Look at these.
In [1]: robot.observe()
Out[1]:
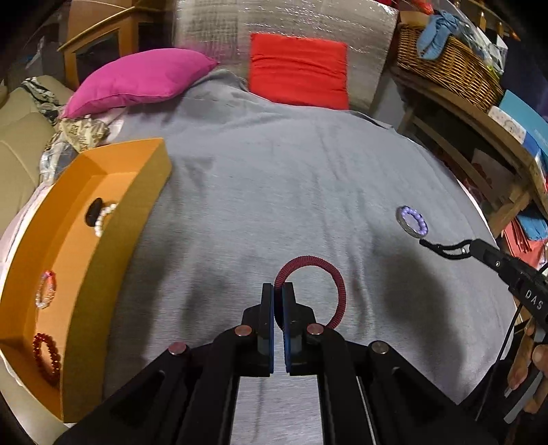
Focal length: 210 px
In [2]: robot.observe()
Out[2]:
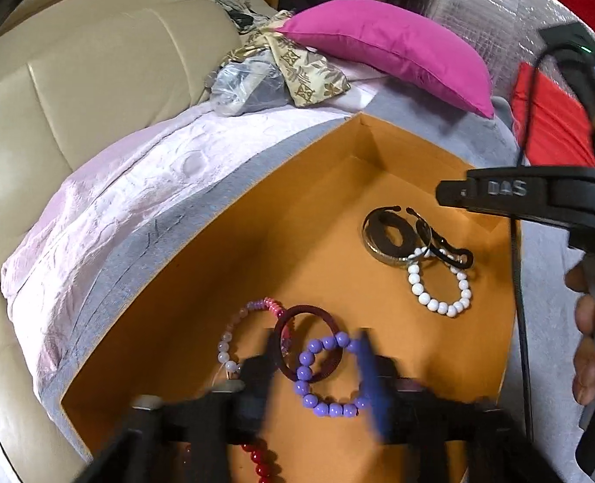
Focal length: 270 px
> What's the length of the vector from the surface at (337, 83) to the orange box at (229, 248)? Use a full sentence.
A straight line from the surface at (337, 83) to the orange box at (229, 248) would be 398 mm long.
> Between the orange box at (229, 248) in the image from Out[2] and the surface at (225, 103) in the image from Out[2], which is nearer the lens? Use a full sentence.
Between the surface at (225, 103) in the image from Out[2] and the orange box at (229, 248) in the image from Out[2], the one more in the foreground is the orange box at (229, 248) in the image from Out[2].
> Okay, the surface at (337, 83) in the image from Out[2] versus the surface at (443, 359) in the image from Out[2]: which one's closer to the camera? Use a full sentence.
Comparing the surface at (337, 83) in the image from Out[2] and the surface at (443, 359) in the image from Out[2], the smaller distance from the camera belongs to the surface at (443, 359) in the image from Out[2].
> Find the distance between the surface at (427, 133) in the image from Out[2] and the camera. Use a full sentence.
The z-distance from the camera to the surface at (427, 133) in the image from Out[2] is 389 mm.
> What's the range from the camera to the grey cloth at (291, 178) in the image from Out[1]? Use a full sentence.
The camera is separated from the grey cloth at (291, 178) in the image from Out[1] by 309 mm.
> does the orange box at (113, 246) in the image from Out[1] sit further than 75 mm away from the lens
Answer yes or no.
yes
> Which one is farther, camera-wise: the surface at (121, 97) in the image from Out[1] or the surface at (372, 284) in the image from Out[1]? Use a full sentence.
Between the surface at (121, 97) in the image from Out[1] and the surface at (372, 284) in the image from Out[1], the one lying at greater depth is the surface at (121, 97) in the image from Out[1].
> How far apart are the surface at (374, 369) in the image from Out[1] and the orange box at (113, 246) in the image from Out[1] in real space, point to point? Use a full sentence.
Measured in 3D, the distance from the surface at (374, 369) in the image from Out[1] to the orange box at (113, 246) in the image from Out[1] is 230 mm.
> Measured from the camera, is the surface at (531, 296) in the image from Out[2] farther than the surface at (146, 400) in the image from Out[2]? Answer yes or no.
yes
